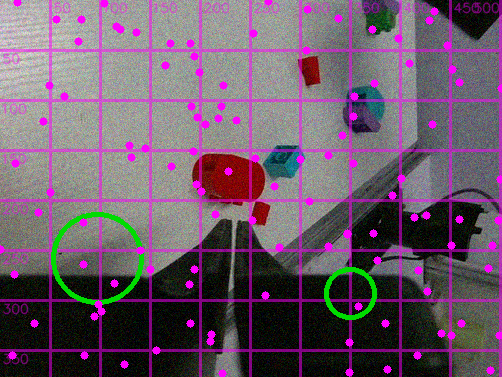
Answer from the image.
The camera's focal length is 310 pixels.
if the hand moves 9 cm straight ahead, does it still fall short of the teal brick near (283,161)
yes

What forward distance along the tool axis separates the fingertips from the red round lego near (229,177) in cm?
Close to 9.7 cm.

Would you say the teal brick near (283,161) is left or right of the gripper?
Right.

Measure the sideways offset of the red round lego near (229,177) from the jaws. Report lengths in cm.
It's 0.9 cm to the left.

